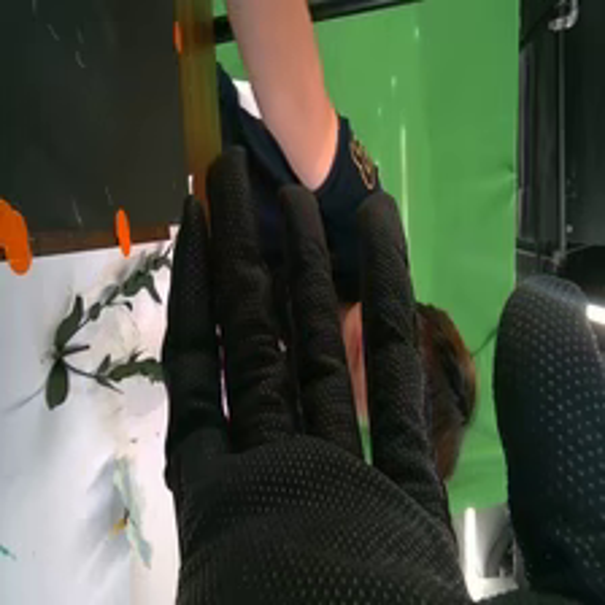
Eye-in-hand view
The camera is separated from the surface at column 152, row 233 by 0.26 m.
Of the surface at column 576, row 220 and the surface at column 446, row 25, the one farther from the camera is the surface at column 576, row 220.
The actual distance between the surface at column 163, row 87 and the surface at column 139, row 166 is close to 0.07 m.
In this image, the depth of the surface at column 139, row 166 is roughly 0.25 m.
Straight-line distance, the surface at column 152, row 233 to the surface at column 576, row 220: 2.91 m.
